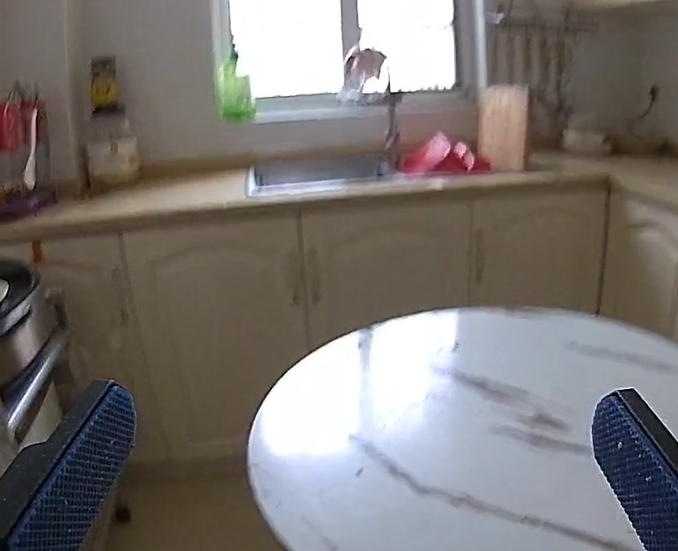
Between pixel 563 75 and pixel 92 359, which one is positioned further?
pixel 563 75

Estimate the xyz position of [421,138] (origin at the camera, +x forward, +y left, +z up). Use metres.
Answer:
(2.079, -0.314, 0.521)

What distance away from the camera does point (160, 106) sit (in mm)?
1946

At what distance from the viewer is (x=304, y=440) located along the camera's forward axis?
565mm

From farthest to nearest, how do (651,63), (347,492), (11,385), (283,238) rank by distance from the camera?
1. (651,63)
2. (283,238)
3. (11,385)
4. (347,492)

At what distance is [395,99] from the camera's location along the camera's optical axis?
6.503 feet

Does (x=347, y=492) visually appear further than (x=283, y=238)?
No

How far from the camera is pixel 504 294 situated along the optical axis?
1716 mm

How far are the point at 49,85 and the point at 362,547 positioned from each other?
1.873m

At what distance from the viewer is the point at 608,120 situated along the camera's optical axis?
2191 mm

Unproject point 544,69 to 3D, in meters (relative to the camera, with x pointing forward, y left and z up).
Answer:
(2.097, -0.852, 0.845)

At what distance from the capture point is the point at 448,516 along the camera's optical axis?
1.471 feet

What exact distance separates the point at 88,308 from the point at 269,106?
102.4cm

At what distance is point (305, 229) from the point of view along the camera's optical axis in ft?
5.162

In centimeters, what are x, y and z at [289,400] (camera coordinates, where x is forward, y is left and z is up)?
(63.6, 5.8, -14.6)

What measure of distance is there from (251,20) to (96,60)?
0.620 metres

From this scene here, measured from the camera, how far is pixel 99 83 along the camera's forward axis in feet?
5.885

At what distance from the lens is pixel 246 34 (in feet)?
6.583

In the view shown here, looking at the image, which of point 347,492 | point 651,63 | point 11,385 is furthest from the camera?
point 651,63

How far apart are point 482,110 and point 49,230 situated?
1491 millimetres

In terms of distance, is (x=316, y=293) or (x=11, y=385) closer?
(x=11, y=385)

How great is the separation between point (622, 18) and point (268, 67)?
1.569 m

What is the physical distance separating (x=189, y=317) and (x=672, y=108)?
78.40 inches
